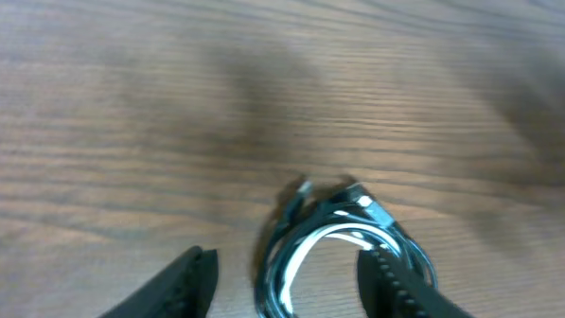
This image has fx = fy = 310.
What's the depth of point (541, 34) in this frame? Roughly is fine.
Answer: 36 cm
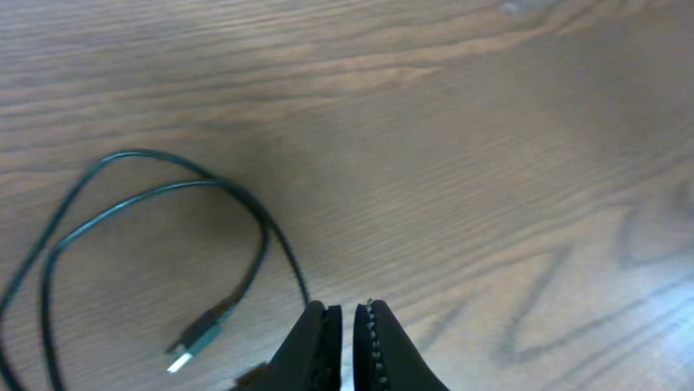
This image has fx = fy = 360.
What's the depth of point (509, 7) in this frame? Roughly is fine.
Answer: 36 cm
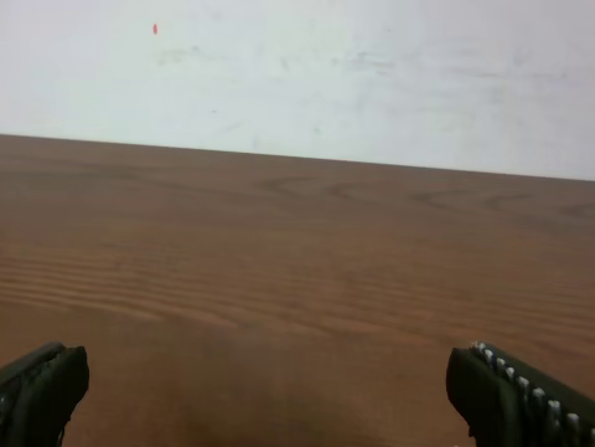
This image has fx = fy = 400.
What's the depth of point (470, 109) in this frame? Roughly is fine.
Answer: 58 cm
